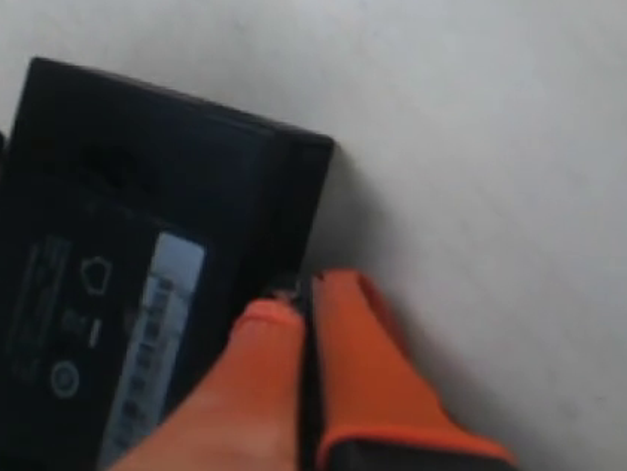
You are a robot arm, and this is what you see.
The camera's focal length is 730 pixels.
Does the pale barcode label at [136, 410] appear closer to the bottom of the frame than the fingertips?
yes
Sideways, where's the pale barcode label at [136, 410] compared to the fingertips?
left: 2.5 centimeters
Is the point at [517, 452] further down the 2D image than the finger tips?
yes
